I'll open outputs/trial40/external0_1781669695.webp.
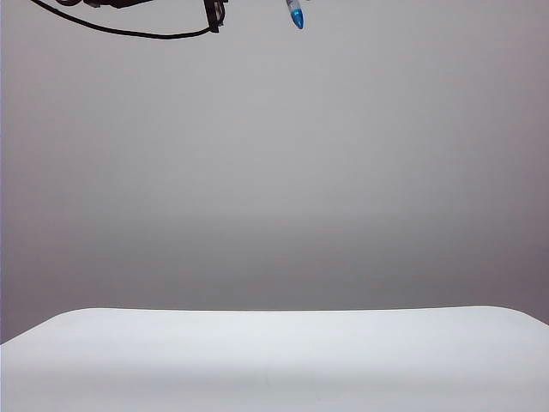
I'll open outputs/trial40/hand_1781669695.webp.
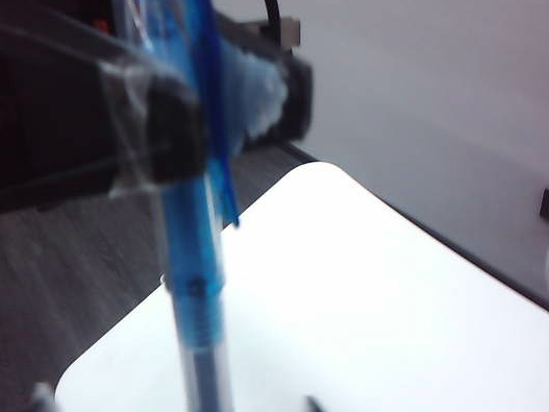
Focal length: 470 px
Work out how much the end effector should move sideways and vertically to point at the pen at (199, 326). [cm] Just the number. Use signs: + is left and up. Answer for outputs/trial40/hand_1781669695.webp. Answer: (-0.4, 0.9)
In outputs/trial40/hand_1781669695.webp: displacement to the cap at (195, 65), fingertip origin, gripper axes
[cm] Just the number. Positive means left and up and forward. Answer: (-0.4, 6.2, 2.0)
